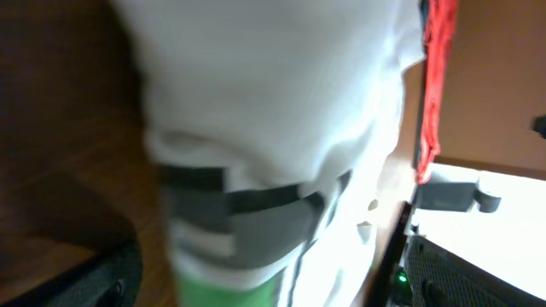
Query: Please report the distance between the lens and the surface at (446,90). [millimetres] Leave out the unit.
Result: 740
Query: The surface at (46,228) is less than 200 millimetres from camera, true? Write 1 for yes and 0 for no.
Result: 1
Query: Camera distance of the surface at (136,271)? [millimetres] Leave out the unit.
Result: 94
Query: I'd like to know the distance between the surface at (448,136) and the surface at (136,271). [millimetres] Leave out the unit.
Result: 872
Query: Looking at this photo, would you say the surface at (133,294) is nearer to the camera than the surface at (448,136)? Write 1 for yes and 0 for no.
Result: 1
